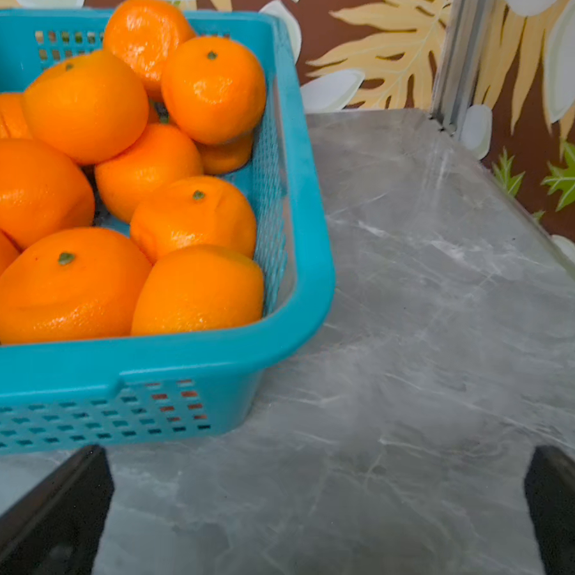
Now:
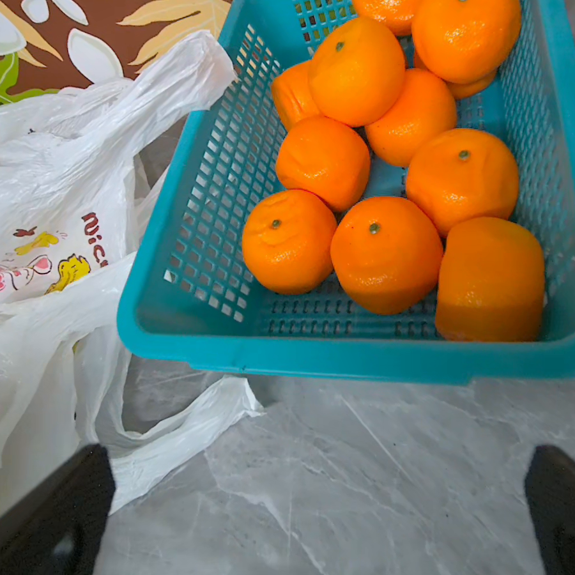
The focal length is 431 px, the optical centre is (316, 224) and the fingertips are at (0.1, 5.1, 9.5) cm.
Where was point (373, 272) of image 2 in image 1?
[50, 313]
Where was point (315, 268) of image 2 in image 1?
out of view
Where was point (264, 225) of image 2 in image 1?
out of view
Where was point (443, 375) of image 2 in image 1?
[73, 379]
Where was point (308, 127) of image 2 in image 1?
[9, 146]
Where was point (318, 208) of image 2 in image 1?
out of view
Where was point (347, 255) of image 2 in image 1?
[17, 293]
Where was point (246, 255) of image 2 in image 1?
out of view
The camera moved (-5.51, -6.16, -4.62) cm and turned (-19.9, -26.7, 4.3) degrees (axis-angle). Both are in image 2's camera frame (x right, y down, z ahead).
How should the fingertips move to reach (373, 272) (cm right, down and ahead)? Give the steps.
Match in image 1: (50, 313)
Lens distortion: small
Corrected for the turn = (50, 313) rotated by (19.9, 26.7, -4.3) degrees = (282, 167)
Shift in y = 167 - 272 = -105 px
Pixels from centre = 167 - 224 = -57 px
Depth = (focal length × move down - pixels from centre × move ahead) / shift = (431 × (-6.16) - (-57) × (-4.62)) / (-105) = (-2654.96 - 263.34) / (-105) = -2918.3 / (-105) = 27.8 cm
Right of the camera ≈ 3.7 cm
Down from the camera ≈ 2.9 cm
Offset = (right, down, depth) - fingertips = (3.7, 2.9, 27.8) - (0.1, 5.1, 9.5) = (3.6, -2.2, 18.3) cm
Between the fingers? no
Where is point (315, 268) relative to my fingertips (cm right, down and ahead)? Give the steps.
Match in image 1: out of view, so can't triangulate
Depth by eye ≈ 31.0 cm
Right of the camera ≈ -0.1 cm
Down from the camera ≈ 3.0 cm
Offset = (right, down, depth) - fingertips = (-0.1, 3.0, 31.0) - (0.1, 5.1, 9.5) = (-0.2, -2.1, 21.5) cm
Between the fingers? no
